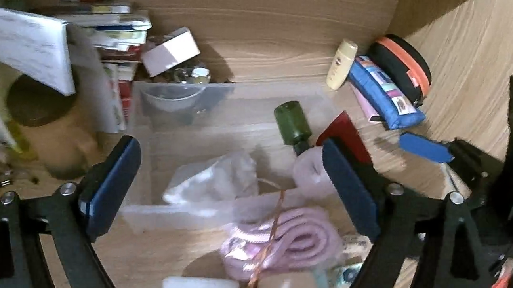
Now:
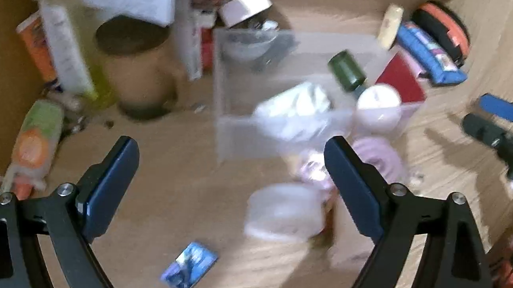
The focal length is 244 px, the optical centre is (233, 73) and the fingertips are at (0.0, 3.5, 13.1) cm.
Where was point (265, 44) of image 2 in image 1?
[192, 96]
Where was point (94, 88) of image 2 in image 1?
[16, 143]
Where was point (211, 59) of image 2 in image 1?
[132, 115]
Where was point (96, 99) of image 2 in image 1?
[20, 152]
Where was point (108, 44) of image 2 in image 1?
[16, 111]
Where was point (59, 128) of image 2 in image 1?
out of view
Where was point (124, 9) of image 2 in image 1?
[29, 72]
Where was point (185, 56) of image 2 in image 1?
[105, 110]
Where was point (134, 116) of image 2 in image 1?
[56, 175]
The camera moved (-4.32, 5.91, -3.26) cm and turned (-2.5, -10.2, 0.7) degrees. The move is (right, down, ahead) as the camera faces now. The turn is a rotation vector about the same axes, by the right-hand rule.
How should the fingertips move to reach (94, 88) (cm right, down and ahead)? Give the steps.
Match in image 1: (16, 143)
Lens distortion: too large to triangulate
Estimated depth ≈ 27.8 cm
Right of the camera ≈ -17.9 cm
Down from the camera ≈ 1.9 cm
From the fingertips = (right, down, depth) − fingertips = (-17.9, 1.9, 27.8) − (0.0, 3.5, 13.1) = (-17.9, -1.6, 14.7) cm
Between the fingers? no
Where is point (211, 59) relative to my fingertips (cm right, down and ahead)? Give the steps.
Match in image 1: (132, 115)
Lens distortion: small
Without the rotation = (132, 115) rotated by (2.5, 10.2, -0.7) degrees = (181, 103)
Disparity in y = 103 − 59 = 44 px
Pixels from centre = 103 − 73 = 30 px
Depth = (focal length × move down − pixels from centre × move ahead) / disparity = (244 × 5.91 − 30 × (-3.26)) / 44 = (1442.04 − (-97.8)) / 44 = 1539.84 / 44 = 35.0 cm
Right of the camera = (x − centre x) × depth / focal length = (211 − 233) × 35.0 / 244 = -3.2 cm
Down from the camera = (y − centre y) × depth / focal length = (59 − 73) × 35.0 / 244 = -2.0 cm
From the fingertips = (right, down, depth) − fingertips = (-3.2, -2.0, 35.0) − (0.0, 3.5, 13.1) = (-3.2, -5.5, 21.9) cm
Between the fingers? no
